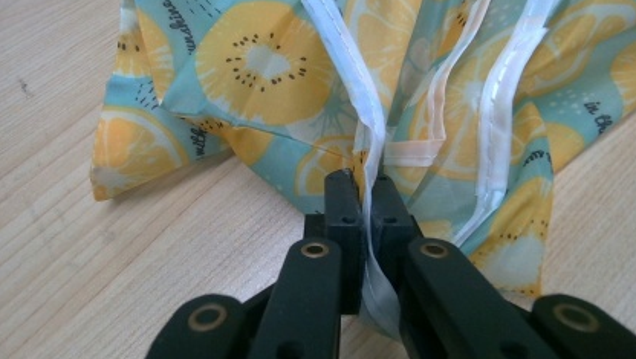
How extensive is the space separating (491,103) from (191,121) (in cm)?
9.7

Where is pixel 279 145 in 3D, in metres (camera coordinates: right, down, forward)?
(-0.012, -0.011, 0.106)

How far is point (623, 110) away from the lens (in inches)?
3.98

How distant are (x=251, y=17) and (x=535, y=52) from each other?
101 millimetres

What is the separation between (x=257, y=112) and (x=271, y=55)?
0.065 ft

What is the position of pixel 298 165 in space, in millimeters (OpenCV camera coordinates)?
(-6, -4, 102)

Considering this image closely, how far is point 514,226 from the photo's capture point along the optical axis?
3.65 inches

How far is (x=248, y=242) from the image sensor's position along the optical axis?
120 millimetres

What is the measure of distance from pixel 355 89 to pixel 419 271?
0.050 meters

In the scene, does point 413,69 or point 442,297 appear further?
point 413,69

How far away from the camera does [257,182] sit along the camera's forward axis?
5.05 inches

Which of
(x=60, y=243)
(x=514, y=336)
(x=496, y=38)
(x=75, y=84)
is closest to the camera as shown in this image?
(x=514, y=336)

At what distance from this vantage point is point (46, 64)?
0.170 m

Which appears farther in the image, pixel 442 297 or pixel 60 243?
pixel 60 243

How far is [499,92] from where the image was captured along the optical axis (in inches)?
3.74

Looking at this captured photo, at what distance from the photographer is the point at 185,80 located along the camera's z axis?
4.37 inches

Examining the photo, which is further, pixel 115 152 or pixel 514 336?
pixel 115 152

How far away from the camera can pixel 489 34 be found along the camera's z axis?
0.101 meters

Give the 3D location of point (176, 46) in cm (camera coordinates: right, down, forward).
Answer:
(-4.8, -4.5, 11.2)

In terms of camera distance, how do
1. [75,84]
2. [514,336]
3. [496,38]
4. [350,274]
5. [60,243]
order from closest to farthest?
[514,336]
[350,274]
[496,38]
[60,243]
[75,84]

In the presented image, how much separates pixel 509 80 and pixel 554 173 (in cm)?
3.1

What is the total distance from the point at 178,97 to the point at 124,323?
0.081 m

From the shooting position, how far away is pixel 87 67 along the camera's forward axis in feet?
0.542
